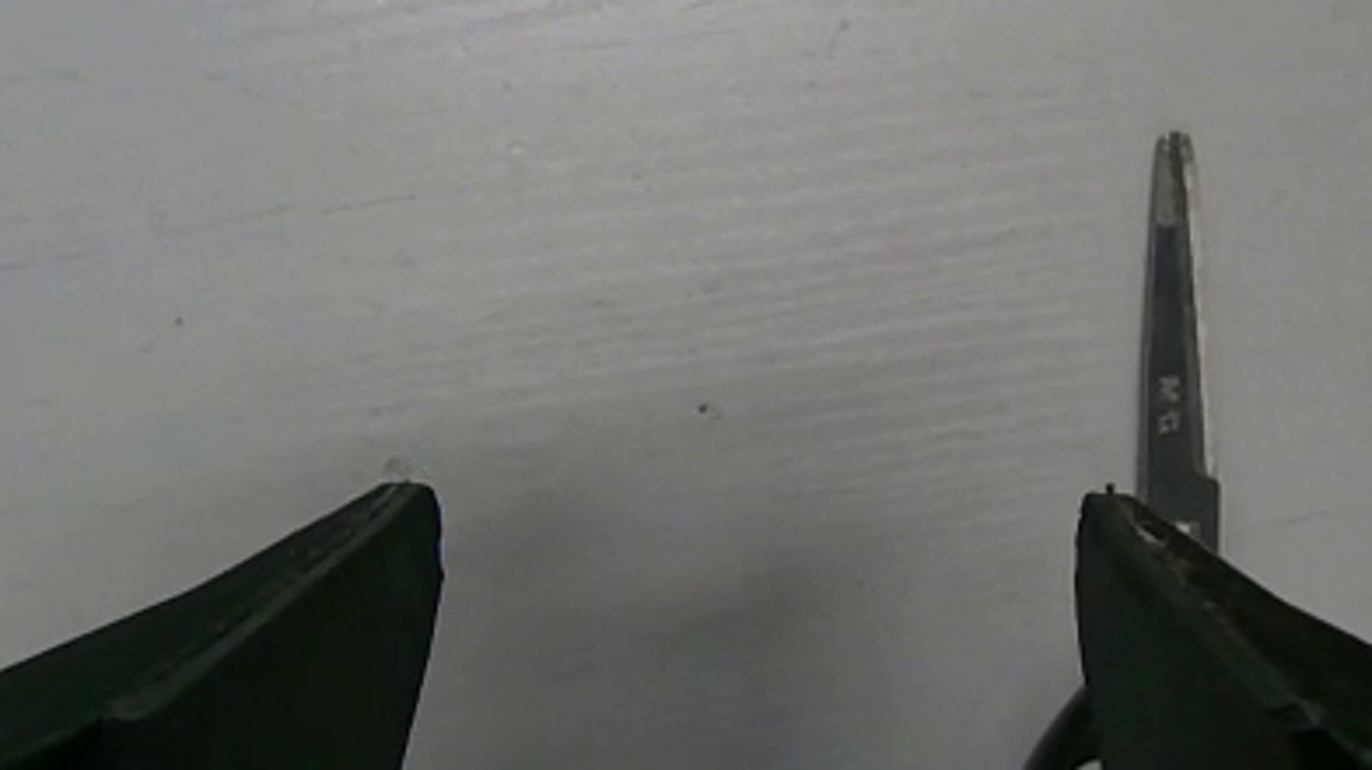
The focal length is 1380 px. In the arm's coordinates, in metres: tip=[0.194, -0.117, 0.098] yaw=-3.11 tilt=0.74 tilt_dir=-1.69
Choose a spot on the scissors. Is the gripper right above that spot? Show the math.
Scissors: pixel (1181, 484)
Going straight down, the gripper lands at: (699, 385)
Gap right in the image ≈ 0.086 m
Gap up in the image ≈ -0.019 m
Image right, in the arm's axes = (cos(yaw), sin(yaw)) = (cos(-3.11), sin(-3.11)) = (-1.000, -0.032)
Image up, in the arm's axes = (-sin(yaw), cos(yaw)) = (0.032, -1.000)
Move = gap right * image right + gap up * image up = 0.086 * (-1.000, -0.032) + (-0.019) * (0.032, -1.000) = (-0.087, 0.016) m
New position = tip + move = (0.194, -0.117) + (-0.087, 0.016) = (0.107, -0.101) m
Distance to move = sqrt((-0.087)^2 + 0.016^2) = 0.088 m
Lined up (within 0.02 m)? 0.088 >= 0.02, so no
